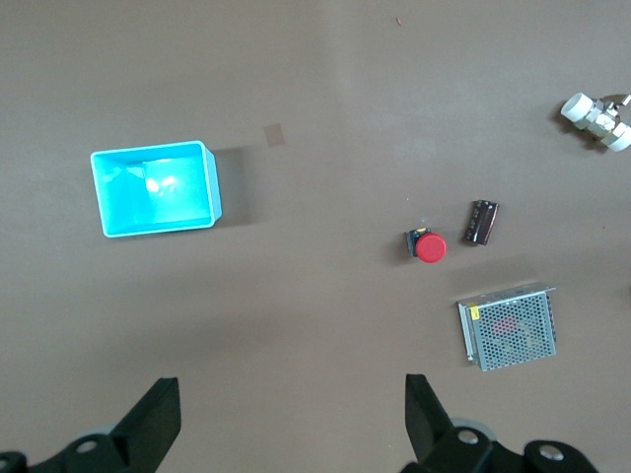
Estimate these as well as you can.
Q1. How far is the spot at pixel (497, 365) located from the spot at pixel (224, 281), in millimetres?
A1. Around 416 mm.

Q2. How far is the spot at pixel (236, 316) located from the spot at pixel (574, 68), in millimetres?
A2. Around 599 mm.

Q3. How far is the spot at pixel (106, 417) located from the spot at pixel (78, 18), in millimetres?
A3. Around 582 mm.

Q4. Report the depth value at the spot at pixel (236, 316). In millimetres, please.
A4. Around 571 mm.

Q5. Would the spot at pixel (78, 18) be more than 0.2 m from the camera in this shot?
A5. Yes.

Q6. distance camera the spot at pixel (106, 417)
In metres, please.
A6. Around 0.590 m.

